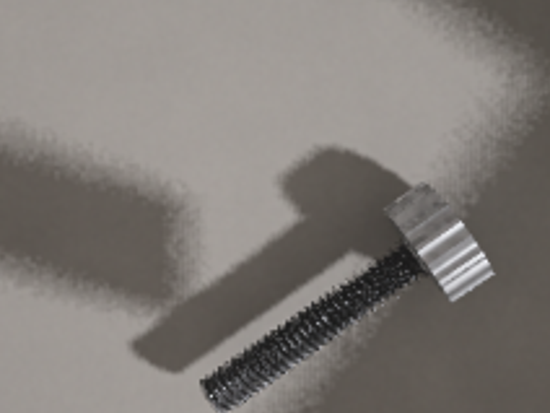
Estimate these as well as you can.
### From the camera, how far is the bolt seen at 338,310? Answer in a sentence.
I'd say 123 mm.

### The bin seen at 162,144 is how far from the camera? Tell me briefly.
Roughly 126 mm from the viewpoint.

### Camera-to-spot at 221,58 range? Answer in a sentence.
I'd estimate 124 mm.

